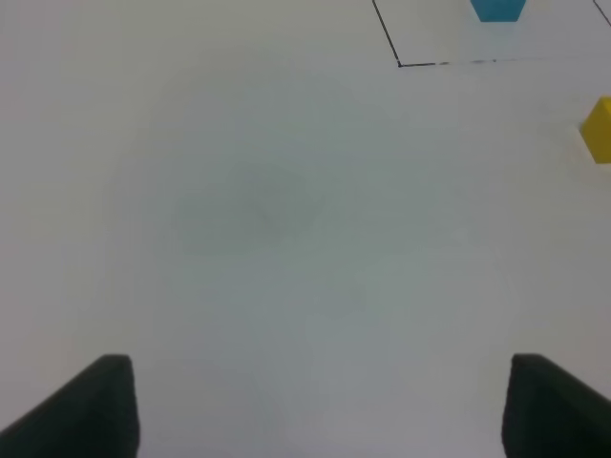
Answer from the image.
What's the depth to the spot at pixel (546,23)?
about 57.5 cm
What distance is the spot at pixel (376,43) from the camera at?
about 54.0 cm
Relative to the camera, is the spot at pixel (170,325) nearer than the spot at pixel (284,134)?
yes
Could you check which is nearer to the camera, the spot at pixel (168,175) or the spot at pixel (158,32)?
the spot at pixel (168,175)
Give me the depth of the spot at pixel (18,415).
about 33.0 cm
